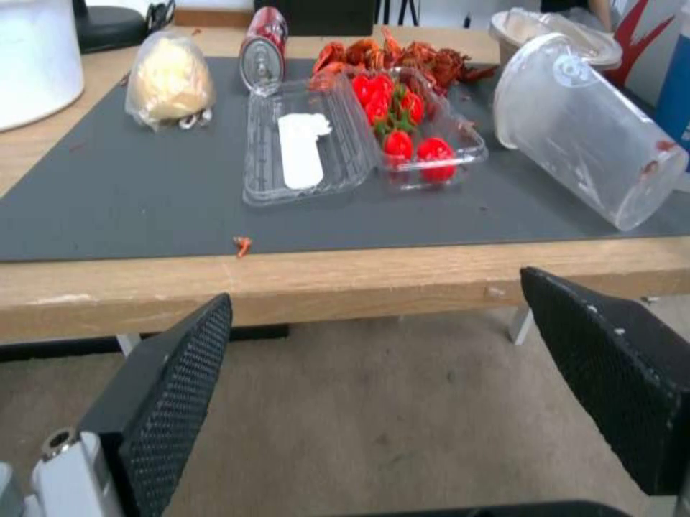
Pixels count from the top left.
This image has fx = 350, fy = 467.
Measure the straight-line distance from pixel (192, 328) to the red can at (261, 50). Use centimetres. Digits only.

39.1

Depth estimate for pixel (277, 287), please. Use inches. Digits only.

8.9

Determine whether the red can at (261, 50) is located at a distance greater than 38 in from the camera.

Nope.

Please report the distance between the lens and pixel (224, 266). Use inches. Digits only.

9.3

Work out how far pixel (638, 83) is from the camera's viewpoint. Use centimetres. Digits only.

51.1

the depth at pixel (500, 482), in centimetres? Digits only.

91.1

